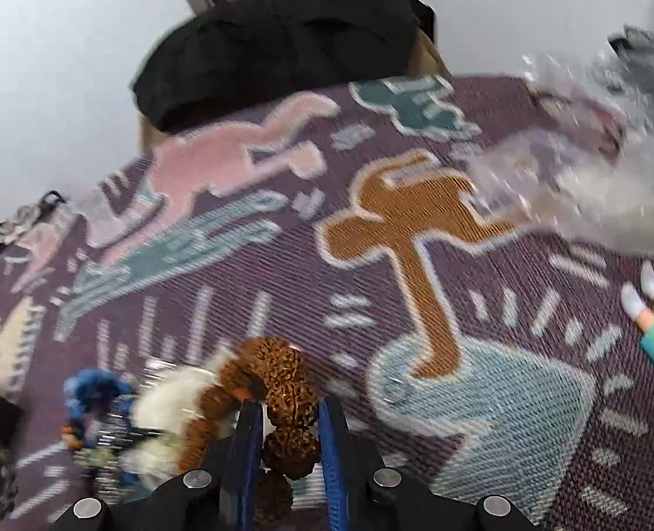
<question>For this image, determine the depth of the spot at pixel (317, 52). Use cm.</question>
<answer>46.7cm</answer>
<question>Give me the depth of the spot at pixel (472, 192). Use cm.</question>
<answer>24.3cm</answer>
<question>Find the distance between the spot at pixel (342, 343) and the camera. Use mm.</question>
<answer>188mm</answer>
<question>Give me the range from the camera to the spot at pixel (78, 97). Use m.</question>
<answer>1.234m</answer>
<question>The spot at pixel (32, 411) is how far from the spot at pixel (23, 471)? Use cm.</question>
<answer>5.4cm</answer>
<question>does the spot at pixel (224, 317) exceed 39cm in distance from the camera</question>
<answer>No</answer>
